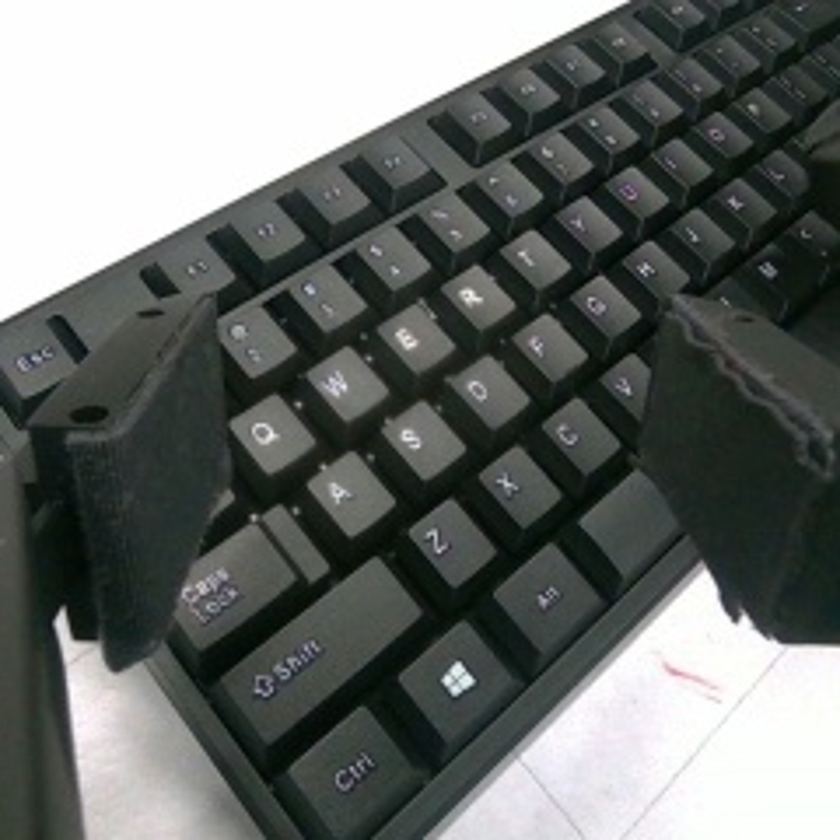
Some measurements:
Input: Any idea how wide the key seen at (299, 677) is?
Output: 16 millimeters
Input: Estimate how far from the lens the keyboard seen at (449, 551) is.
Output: 145 millimeters
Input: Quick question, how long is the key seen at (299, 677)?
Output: 38 millimeters
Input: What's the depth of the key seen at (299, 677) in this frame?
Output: 131 millimeters
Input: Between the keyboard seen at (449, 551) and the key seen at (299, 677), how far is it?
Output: 36 millimeters
